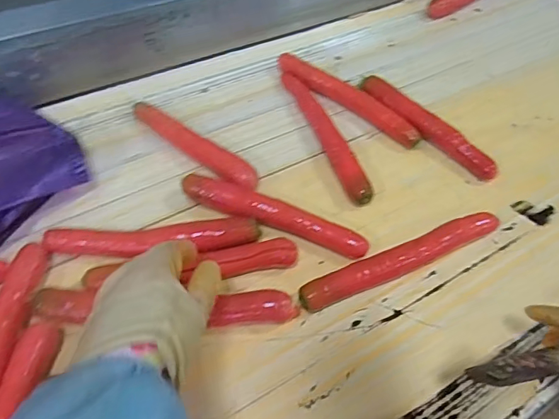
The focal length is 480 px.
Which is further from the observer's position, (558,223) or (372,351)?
(558,223)

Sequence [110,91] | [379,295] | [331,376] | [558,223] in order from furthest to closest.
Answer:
[110,91] > [558,223] > [379,295] > [331,376]

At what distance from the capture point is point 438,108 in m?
0.738

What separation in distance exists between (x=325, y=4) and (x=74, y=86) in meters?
0.444

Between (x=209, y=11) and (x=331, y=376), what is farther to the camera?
(x=209, y=11)

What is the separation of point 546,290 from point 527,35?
19.36 inches

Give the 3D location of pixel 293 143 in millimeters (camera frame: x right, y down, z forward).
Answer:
(23, -95, 691)

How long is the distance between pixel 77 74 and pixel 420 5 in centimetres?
61.6

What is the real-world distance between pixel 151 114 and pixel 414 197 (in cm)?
37.6

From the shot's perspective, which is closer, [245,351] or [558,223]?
[245,351]

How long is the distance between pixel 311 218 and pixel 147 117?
0.275 m

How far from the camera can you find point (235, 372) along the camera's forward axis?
1.672 feet

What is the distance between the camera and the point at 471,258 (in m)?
0.586

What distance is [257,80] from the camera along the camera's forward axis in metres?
0.760

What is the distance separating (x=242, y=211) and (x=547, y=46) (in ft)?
2.062

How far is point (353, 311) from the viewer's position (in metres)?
0.549

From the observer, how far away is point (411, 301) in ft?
1.822

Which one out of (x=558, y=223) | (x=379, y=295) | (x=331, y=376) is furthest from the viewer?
(x=558, y=223)

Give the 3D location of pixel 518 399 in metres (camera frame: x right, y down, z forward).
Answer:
(0.245, 0.193, 0.487)

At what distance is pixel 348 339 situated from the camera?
529mm

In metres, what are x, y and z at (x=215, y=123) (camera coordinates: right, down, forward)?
(-0.090, -0.125, 0.702)

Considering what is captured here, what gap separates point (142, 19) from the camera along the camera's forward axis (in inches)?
27.49

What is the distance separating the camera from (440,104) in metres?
0.738
